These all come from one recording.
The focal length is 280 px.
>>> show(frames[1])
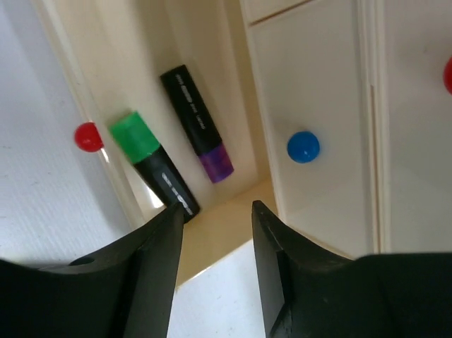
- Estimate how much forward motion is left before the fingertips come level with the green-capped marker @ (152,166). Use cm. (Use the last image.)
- 6.6 centimetres
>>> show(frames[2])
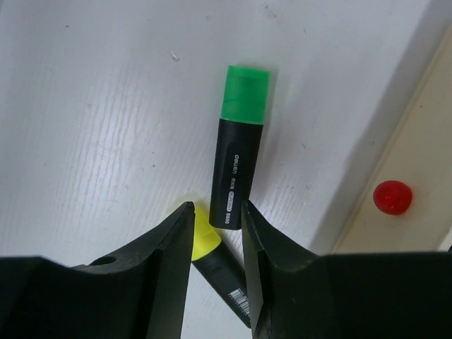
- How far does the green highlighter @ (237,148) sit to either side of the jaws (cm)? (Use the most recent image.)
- right 1.1 centimetres
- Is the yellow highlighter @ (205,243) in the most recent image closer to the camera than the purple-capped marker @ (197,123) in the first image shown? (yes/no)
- yes
